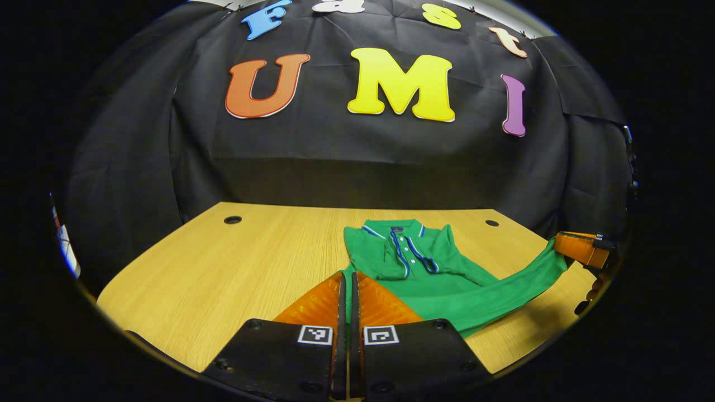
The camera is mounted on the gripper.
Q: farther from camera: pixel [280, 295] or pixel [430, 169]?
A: pixel [430, 169]
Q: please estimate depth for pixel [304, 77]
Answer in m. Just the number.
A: 0.437
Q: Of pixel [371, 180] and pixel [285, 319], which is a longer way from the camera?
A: pixel [371, 180]
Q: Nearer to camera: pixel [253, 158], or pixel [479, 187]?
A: pixel [253, 158]
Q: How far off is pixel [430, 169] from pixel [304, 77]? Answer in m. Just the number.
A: 0.563
